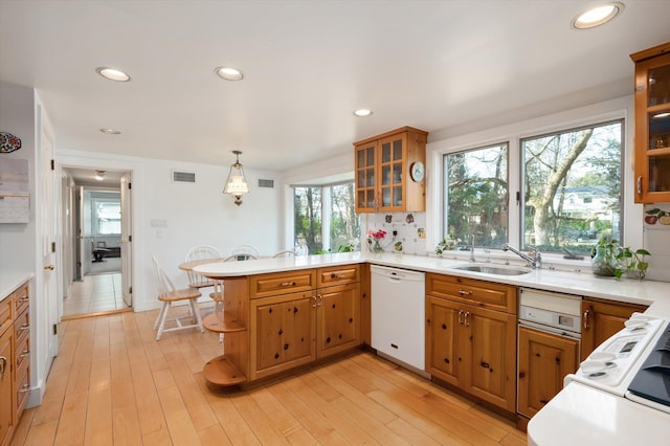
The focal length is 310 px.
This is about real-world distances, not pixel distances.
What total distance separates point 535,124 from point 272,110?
2.10m

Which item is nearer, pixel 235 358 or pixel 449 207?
pixel 235 358

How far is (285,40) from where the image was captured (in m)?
1.59

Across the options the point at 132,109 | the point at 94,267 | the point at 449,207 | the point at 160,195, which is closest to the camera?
the point at 132,109

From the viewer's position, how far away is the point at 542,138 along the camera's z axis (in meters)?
2.56

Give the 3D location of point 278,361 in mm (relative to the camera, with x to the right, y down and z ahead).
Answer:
(-440, 1089, 2467)

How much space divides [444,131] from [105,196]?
391 inches

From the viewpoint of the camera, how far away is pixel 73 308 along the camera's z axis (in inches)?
177

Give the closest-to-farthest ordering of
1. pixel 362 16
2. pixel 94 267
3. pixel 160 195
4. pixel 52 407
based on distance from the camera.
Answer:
pixel 362 16, pixel 52 407, pixel 160 195, pixel 94 267

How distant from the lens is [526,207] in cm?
264

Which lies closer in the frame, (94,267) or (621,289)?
(621,289)

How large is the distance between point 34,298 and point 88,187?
6022mm

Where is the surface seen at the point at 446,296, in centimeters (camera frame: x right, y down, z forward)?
(83, 55, 233)

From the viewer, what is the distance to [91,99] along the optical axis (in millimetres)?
2342

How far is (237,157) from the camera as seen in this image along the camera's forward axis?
4355 mm

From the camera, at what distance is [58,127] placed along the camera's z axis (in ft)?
9.83

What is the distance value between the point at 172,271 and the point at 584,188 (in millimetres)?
4878

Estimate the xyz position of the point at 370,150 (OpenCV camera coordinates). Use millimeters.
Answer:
(389, -807, 3484)

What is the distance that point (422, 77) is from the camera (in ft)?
6.61

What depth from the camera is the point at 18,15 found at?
139 centimetres

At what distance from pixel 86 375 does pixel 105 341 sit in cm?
79

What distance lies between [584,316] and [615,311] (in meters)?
0.13

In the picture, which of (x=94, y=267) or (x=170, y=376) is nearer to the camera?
(x=170, y=376)
